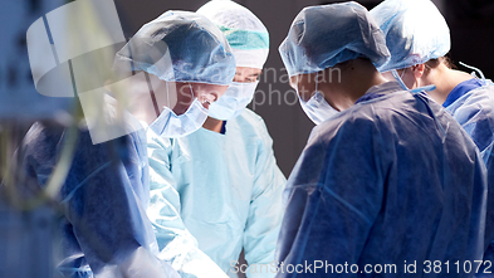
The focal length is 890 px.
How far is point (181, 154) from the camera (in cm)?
261.5
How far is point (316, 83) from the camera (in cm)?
213.8
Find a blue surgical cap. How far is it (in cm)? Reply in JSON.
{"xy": [180, 49], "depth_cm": 223.5}
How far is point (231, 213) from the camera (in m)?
2.657
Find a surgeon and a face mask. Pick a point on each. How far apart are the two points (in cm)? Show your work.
Surgeon: at (372, 161), depth ≈ 189.6 cm
Face mask: at (181, 121), depth ≈ 228.7 cm
Difference across the image ≈ 41.2 cm
Depth difference = 228.7 - 189.6 = 39.1 cm
Total distance = sqrt(difference across the image^2 + depth difference^2) = sqrt(41.2^2 + 39.1^2) = 56.8 cm
